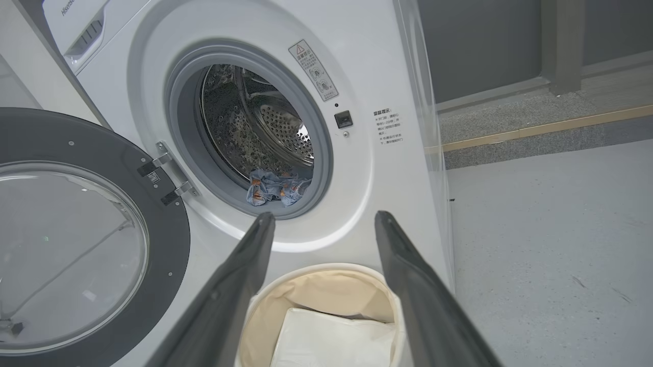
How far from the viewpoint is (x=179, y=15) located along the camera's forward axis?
363mm

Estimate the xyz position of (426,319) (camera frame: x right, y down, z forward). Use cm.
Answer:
(2.7, 3.6, 6.7)

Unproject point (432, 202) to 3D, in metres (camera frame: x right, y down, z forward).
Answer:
(0.164, 0.029, 0.386)

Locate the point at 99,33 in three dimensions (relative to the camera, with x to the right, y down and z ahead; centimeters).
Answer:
(-37.3, -25.0, 40.1)

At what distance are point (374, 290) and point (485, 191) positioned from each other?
604 mm

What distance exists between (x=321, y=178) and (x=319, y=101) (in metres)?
0.137

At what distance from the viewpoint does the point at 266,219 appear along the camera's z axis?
100 mm

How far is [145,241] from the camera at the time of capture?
19.97 inches

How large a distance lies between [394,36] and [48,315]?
0.645 metres

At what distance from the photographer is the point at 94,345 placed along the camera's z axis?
1.442 feet

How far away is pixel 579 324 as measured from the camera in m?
0.458

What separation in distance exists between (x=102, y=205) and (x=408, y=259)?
55.9 cm

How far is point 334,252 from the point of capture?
530 millimetres

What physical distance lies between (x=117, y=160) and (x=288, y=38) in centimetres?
39.7

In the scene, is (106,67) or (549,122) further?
(549,122)

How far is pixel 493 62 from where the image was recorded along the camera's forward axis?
3.502 ft

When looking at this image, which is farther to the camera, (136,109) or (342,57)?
(136,109)

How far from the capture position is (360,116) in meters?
0.366

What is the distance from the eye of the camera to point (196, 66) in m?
0.412

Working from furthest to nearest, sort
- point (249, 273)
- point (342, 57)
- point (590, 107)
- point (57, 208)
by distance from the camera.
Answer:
point (590, 107), point (57, 208), point (342, 57), point (249, 273)

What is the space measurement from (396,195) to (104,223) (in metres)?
0.518

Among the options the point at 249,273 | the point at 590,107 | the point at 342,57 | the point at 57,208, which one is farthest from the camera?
the point at 590,107

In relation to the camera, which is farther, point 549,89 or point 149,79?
point 549,89
